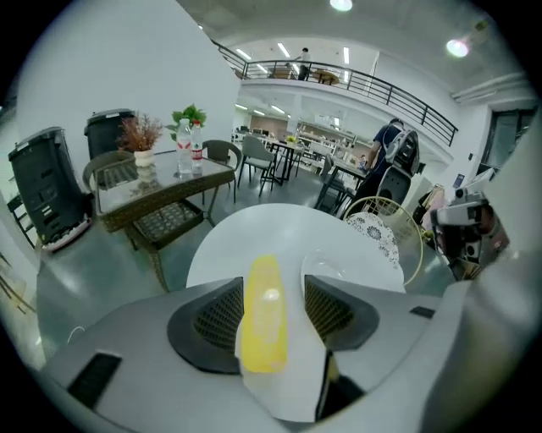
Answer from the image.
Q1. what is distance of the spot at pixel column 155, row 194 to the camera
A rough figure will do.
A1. 36 centimetres

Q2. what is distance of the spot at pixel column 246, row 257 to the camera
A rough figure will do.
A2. 27 centimetres

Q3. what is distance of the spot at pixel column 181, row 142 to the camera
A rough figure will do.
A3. 42 centimetres

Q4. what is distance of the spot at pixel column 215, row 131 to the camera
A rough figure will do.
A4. 244 centimetres

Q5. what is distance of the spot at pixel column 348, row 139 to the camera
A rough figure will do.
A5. 368 centimetres

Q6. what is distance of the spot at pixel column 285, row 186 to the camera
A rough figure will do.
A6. 252 centimetres

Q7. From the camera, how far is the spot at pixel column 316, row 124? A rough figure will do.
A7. 368 centimetres

